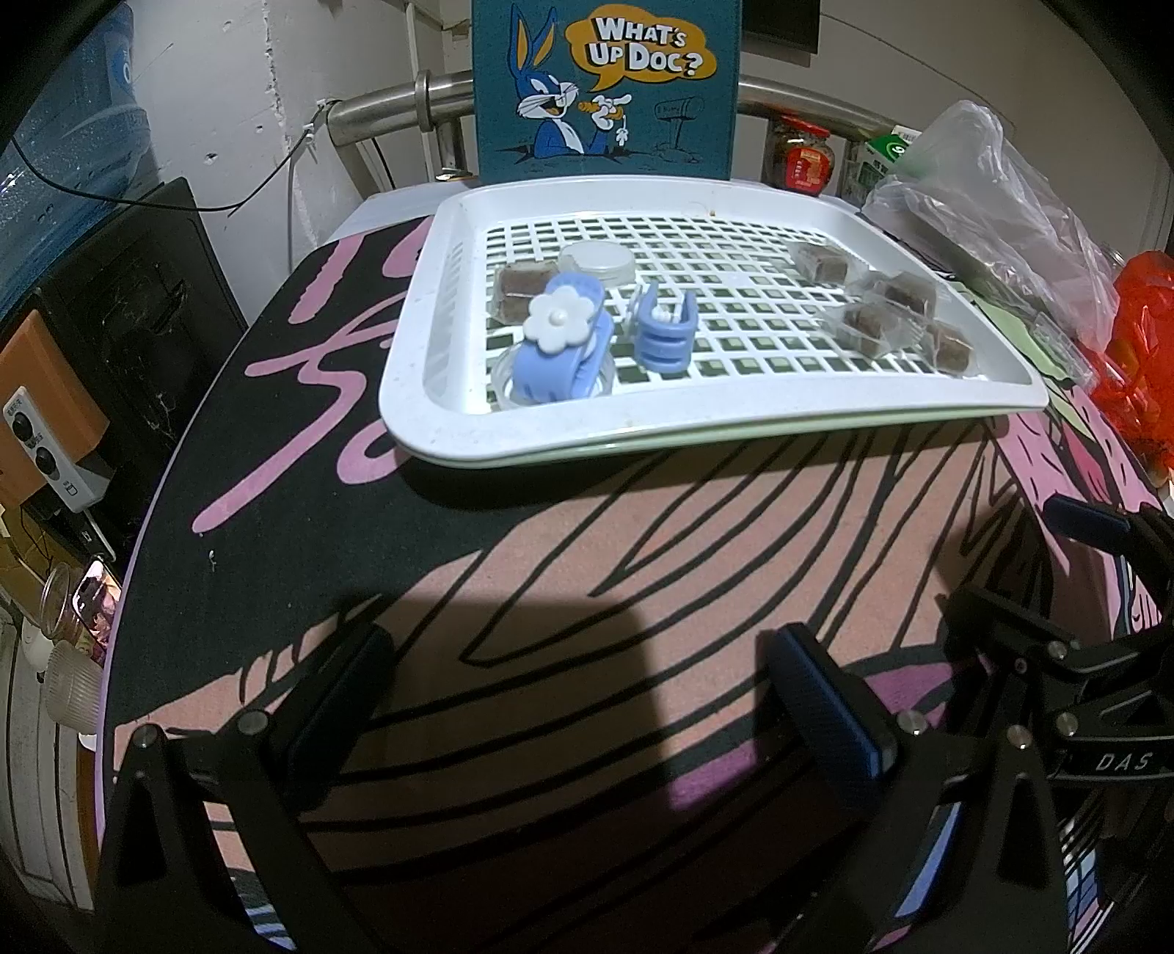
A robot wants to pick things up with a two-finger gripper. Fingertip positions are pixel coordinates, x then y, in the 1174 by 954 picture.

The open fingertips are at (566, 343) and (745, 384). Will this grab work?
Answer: No

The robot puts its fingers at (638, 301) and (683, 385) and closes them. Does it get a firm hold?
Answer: Yes

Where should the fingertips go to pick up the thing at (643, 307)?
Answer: [[576, 325], [745, 357]]

